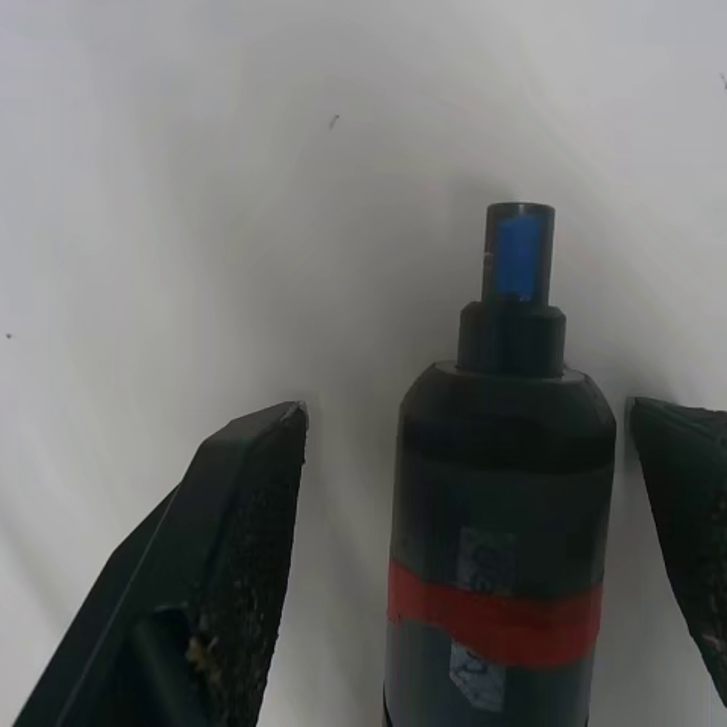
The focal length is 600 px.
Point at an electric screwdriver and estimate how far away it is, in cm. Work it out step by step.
Pixel: (500, 515)
Endpoints: (395, 461), (613, 474)
Span in pixels = sqrt((613 - 395)^2 + (474 - 461)^2) = 218 px
True span: about 3.1 cm
Depth = focal length * true span / span in pixels = 600 * 3.1 / 218 = 8.5 cm
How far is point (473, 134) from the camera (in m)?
0.098
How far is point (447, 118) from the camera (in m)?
0.098
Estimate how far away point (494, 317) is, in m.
0.087
